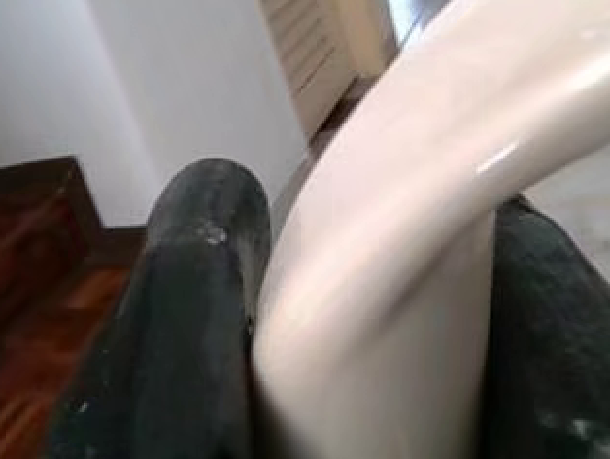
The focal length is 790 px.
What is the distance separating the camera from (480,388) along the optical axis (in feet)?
0.21

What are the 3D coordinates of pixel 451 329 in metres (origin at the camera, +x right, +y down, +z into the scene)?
(0.011, 0.008, 0.061)

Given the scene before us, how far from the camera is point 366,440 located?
0.203ft

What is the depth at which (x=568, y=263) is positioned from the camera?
7.1 centimetres

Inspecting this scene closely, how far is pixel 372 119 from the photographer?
62 millimetres

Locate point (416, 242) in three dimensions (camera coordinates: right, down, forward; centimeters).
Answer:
(0.8, 0.1, 5.6)

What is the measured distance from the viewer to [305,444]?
0.202ft

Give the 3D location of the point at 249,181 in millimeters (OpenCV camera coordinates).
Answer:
(-6, -5, 84)

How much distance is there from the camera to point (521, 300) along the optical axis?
0.219ft

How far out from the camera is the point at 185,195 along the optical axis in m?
0.08

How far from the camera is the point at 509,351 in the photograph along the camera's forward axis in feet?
0.21

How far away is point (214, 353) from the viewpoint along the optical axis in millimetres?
57
